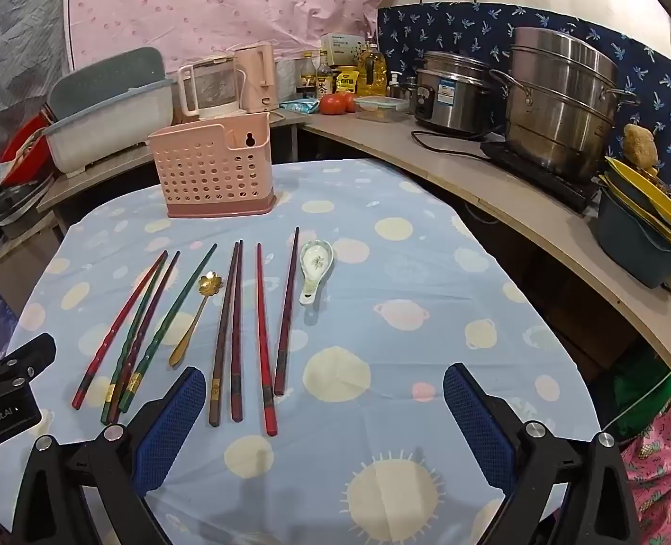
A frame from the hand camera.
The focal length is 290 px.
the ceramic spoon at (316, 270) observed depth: 32.6 cm
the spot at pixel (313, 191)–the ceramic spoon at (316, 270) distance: 21.5 cm
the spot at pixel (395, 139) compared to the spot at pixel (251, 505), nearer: the spot at pixel (251, 505)
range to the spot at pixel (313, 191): 49.1 cm
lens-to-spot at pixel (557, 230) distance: 38.2 cm
